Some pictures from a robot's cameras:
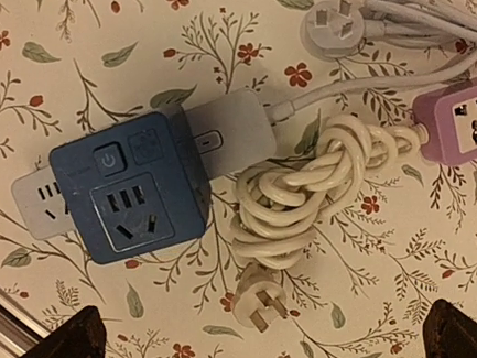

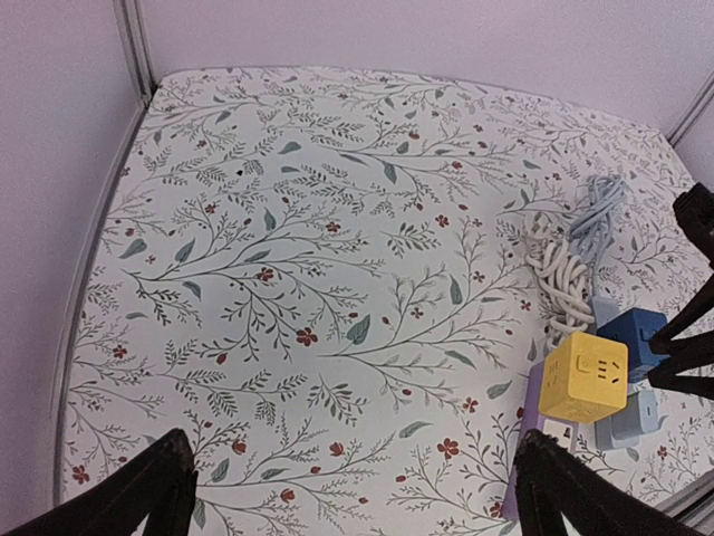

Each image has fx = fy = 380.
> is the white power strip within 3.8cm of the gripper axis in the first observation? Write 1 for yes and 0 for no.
1
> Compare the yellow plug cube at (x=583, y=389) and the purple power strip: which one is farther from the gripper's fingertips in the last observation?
purple power strip
